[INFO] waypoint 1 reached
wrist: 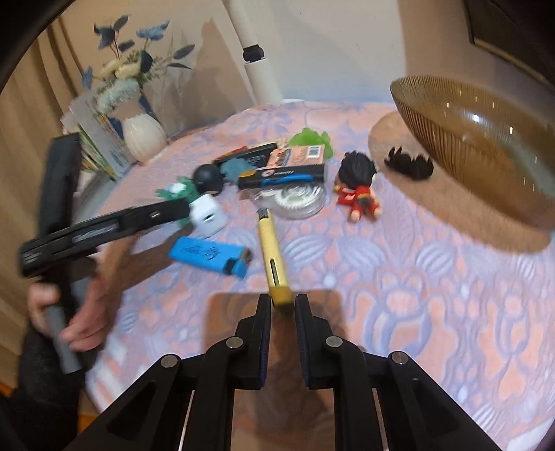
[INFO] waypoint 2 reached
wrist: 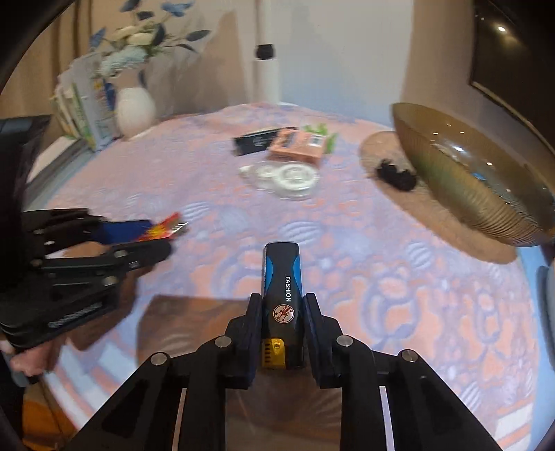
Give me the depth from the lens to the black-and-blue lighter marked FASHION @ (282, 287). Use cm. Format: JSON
{"answer_cm": 12.0}
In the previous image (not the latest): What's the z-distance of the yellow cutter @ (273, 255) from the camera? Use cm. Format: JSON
{"answer_cm": 14.9}
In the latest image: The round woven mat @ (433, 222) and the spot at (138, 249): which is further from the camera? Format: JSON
{"answer": "round woven mat @ (433, 222)"}
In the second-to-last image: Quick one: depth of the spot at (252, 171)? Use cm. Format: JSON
{"answer_cm": 19.2}
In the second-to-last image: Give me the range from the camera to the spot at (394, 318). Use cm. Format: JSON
{"answer_cm": 11.1}
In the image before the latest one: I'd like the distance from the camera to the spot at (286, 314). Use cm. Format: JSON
{"answer_cm": 13.3}
